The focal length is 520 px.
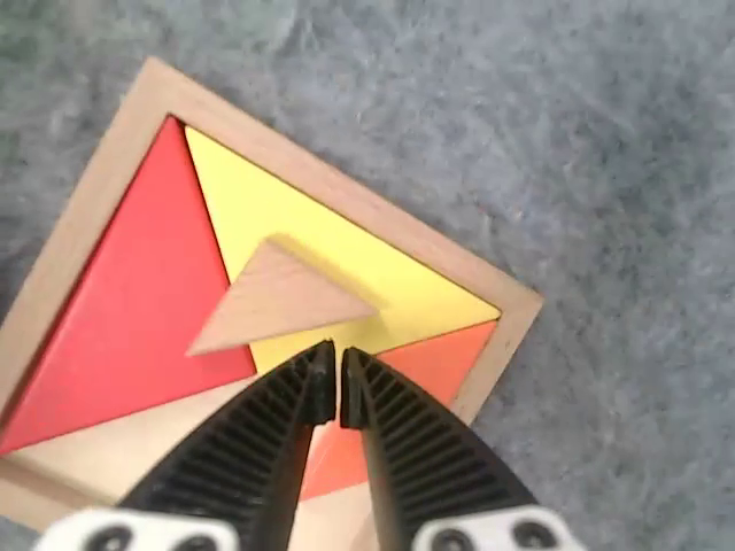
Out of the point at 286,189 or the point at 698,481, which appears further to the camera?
the point at 698,481

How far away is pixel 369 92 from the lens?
144 mm

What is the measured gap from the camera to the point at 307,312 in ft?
0.459

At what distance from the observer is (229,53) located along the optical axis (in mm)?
138

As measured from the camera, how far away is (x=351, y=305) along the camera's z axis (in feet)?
0.465

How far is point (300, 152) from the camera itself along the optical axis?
5.40 inches

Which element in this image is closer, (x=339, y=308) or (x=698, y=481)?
(x=339, y=308)

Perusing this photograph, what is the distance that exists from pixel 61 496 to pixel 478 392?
0.119 meters

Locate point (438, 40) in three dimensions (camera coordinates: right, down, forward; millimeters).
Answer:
(16, -65, 144)

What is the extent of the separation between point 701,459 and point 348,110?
160 mm

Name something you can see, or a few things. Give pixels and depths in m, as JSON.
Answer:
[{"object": "red triangle", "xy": [128, 333], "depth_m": 0.135}, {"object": "yellow triangle", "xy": [346, 254], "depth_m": 0.142}, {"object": "plain wooden triangle", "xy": [281, 303], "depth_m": 0.139}]

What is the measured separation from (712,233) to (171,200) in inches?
6.30

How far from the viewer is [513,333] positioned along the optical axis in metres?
0.152

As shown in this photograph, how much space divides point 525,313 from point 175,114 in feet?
0.361

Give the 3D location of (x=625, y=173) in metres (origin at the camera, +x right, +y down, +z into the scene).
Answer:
(0.074, -0.031, 0.156)

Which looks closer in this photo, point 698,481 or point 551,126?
point 551,126

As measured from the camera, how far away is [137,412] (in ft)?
0.458

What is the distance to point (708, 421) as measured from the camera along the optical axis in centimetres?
17.1
